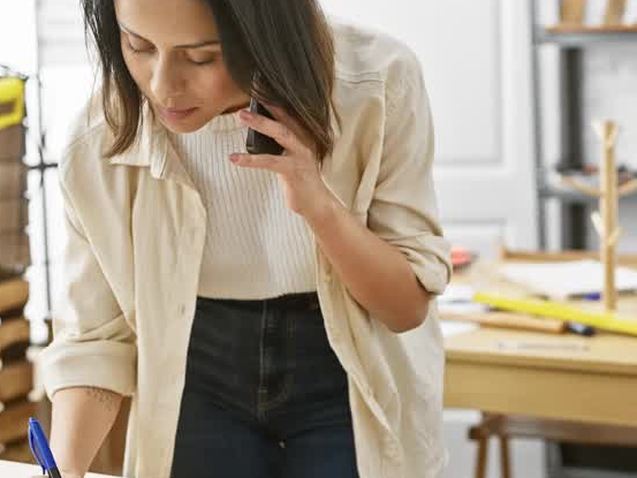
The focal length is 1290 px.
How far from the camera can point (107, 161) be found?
162 cm

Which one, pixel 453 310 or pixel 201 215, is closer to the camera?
pixel 201 215

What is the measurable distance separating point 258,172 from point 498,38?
9.87 ft

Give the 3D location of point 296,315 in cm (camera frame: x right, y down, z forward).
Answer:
(-3, 10, 168)

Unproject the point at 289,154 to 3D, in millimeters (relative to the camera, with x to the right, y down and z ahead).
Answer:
(-32, -94, 1448)

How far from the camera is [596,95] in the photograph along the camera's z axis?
15.3 ft

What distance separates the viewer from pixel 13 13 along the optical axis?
13.5ft

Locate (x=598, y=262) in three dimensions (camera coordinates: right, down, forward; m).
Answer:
(0.69, 0.06, 3.18)

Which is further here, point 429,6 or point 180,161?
point 429,6

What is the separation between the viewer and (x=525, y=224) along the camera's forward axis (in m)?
4.60

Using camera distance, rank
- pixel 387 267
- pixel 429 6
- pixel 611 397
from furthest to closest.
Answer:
pixel 429 6 > pixel 611 397 > pixel 387 267

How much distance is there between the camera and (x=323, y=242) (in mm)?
1514

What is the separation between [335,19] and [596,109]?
10.2 ft

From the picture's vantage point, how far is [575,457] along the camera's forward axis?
4.32m

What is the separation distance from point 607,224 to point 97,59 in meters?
1.41

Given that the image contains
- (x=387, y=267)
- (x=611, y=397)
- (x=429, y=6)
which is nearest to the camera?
(x=387, y=267)

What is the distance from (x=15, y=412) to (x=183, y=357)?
179 centimetres

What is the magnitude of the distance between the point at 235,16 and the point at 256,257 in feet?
1.29

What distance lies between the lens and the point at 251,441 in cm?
171

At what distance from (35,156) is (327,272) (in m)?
2.74

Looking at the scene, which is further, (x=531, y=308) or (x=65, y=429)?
(x=531, y=308)

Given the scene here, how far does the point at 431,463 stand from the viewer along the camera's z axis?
5.75ft

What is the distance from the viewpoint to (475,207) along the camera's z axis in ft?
15.2
